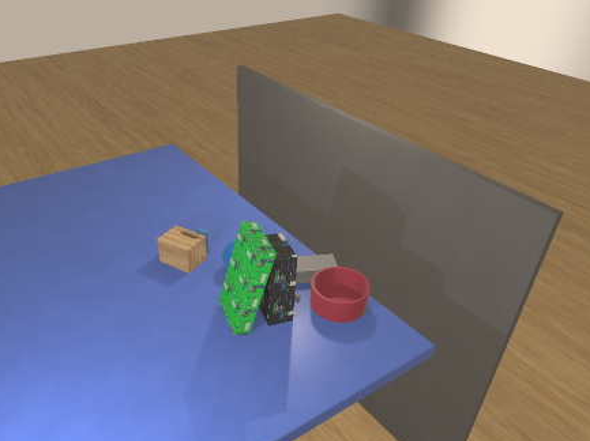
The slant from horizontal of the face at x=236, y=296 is 75 degrees.
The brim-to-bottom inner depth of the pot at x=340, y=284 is 46 mm.
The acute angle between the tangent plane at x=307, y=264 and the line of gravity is 88 degrees.
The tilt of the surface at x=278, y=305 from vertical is 0 degrees.
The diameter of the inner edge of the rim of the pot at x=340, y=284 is 103 mm.
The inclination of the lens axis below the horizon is 32 degrees.
